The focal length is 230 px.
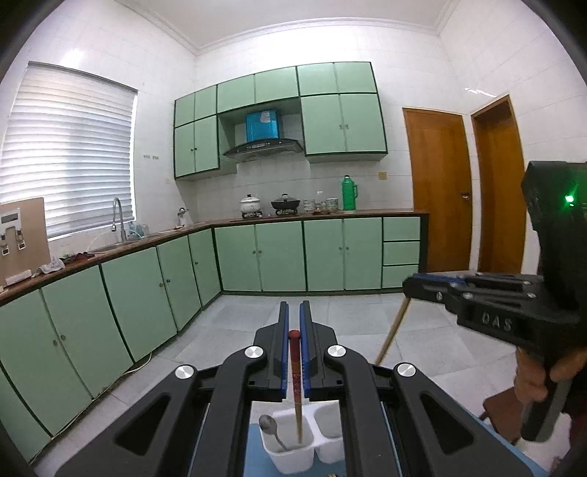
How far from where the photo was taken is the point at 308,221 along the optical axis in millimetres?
2025

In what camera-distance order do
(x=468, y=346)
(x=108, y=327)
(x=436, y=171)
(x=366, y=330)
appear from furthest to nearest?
(x=436, y=171), (x=366, y=330), (x=468, y=346), (x=108, y=327)

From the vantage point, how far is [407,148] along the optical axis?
85.03 inches

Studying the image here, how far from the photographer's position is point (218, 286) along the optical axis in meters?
2.307

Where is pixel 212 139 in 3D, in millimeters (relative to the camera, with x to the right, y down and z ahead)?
(-870, -1178, 2104)

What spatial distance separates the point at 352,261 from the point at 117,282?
1889mm

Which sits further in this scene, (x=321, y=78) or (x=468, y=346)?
(x=321, y=78)

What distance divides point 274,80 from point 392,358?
2617 millimetres

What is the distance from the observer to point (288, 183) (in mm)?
2506

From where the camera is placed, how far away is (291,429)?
0.257 m

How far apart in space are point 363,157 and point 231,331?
2.041 metres

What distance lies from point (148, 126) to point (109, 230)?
1187 mm

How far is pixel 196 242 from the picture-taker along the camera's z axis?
1.937m

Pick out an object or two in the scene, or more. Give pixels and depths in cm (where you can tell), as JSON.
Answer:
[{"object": "white two-cup holder", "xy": [294, 457]}, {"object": "red-topped chopstick", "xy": [295, 382]}, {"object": "spoon", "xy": [270, 428], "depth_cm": 25.2}]

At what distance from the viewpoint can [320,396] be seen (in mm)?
64

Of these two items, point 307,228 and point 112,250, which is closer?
point 112,250

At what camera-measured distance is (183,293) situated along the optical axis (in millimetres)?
1682

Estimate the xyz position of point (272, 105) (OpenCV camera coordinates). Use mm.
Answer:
(-221, -1500, 1998)
